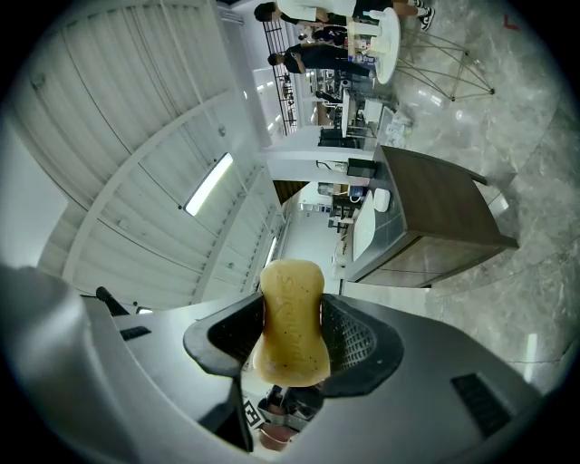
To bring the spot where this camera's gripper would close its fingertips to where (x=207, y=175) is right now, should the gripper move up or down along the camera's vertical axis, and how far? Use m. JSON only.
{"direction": "up", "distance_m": 0.776}

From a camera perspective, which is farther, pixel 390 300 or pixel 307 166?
pixel 307 166

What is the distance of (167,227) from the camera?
1408 mm

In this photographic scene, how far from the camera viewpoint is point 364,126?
211.2 centimetres

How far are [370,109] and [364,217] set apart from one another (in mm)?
2003

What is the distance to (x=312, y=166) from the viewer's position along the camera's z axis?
138.54 inches

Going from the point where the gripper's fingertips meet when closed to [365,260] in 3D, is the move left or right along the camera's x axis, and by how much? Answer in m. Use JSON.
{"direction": "right", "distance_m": 0.348}

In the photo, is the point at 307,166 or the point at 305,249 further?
the point at 305,249

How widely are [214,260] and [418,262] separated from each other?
2.631 m

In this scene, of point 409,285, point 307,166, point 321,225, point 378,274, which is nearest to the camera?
point 378,274

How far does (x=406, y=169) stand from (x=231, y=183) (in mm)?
2835

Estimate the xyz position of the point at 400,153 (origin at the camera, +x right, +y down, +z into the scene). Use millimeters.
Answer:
(476, -325, 467)

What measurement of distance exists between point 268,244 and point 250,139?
297.8 centimetres

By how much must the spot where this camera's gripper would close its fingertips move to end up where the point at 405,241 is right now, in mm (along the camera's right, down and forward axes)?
(337, -11, 224)

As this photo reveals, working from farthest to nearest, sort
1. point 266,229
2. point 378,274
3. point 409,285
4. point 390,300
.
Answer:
point 266,229 > point 390,300 > point 409,285 > point 378,274

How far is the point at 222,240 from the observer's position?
238.8 cm

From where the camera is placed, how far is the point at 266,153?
114.50 inches

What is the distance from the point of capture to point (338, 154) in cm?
253.8

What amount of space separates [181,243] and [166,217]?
455mm

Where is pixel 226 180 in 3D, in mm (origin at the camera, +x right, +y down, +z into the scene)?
(-1276, -897, 2417)

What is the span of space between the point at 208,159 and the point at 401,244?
8.450 feet

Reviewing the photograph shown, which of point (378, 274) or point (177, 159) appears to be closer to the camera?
point (378, 274)

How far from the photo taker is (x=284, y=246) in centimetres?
506.6

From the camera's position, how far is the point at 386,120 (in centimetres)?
133.4

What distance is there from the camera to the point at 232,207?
274.2 cm

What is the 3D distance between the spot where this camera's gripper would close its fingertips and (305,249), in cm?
490.6

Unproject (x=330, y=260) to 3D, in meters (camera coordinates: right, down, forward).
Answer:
(1.348, 1.181, 4.658)
